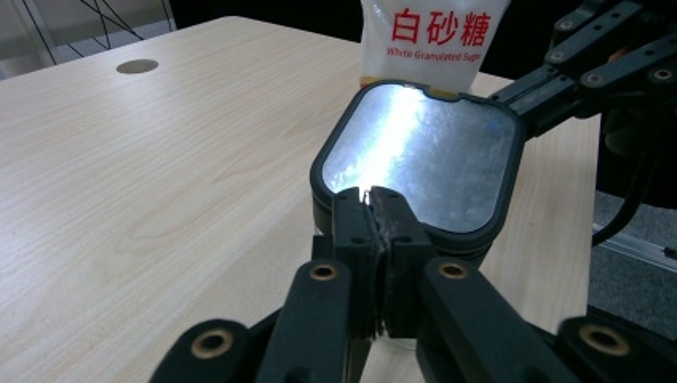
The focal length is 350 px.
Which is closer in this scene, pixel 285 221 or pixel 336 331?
pixel 336 331

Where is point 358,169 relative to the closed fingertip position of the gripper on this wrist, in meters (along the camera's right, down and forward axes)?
(-0.002, -0.016, 0.016)

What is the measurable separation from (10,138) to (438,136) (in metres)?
0.369

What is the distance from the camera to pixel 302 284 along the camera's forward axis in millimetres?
66

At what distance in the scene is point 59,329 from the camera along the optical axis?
0.178 m

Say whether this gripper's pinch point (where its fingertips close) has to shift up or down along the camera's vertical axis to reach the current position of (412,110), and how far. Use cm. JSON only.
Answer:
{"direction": "up", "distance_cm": 4.4}

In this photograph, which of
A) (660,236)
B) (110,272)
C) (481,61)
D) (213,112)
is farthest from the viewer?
(660,236)

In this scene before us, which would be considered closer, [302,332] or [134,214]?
[302,332]

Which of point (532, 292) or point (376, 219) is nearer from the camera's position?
point (376, 219)

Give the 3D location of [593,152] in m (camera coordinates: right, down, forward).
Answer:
(0.241, -0.037, 0.325)

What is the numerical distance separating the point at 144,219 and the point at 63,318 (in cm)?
7.5

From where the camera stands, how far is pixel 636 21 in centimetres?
16.7

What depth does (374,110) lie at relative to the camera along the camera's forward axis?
15.8cm

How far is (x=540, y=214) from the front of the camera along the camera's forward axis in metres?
0.258

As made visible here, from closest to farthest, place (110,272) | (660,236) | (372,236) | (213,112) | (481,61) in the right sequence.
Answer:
(372,236) → (110,272) → (481,61) → (213,112) → (660,236)

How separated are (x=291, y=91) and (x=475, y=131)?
0.289m

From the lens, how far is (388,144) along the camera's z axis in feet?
0.479

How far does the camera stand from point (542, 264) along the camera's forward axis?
223 millimetres

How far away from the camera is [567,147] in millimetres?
330

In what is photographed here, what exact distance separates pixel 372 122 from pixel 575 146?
0.282 meters

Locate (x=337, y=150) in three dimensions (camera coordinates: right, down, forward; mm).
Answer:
(0, -17, 140)

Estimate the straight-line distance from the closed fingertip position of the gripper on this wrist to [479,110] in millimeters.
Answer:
82

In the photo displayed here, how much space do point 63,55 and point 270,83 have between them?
3.931ft

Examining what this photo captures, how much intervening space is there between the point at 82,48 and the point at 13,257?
1332mm

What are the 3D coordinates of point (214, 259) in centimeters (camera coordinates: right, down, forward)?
(-7.7, 4.2, 21.6)

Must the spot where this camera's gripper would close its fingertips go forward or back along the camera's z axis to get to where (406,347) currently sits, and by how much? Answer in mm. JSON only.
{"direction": "forward", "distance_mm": 65}

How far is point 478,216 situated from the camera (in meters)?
0.110
